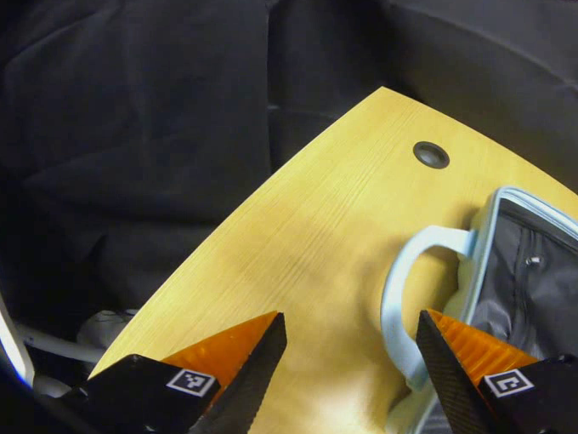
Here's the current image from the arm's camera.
[request] Can you measure point (x=354, y=47) to point (x=545, y=241)? Give it in centimetres. Tell me briefly.
[reply] Roughly 42.3 cm.
[request] How far are point (x=239, y=357) and point (x=336, y=174) from each other? Give it in centimetres. Answer in a sentence.
[reply] They're about 23.1 cm apart.
[request] What is the true 3D distance from point (x=221, y=202) to point (x=167, y=120)? Give it in centimetres. Tell me briefly.
[reply] Around 24.7 cm, point to point.
[request] In this photo, does point (x=545, y=241) lie less than 8 cm from the point the shot was taken from?
[reply] No
[request] In this picture, how far from the camera is point (x=354, y=47)? Give it in centimetres. Tell me briefly.
[reply] 34.8 cm, roughly.
[request] Looking at this photo, what's the depth of point (x=336, y=174)? Give it in centimetres. Answer in a sentence.
[reply] The camera is 28.3 cm from point (x=336, y=174).
[request] camera to point (x=167, y=120) longer than camera to point (x=263, y=271)?
[reply] Yes
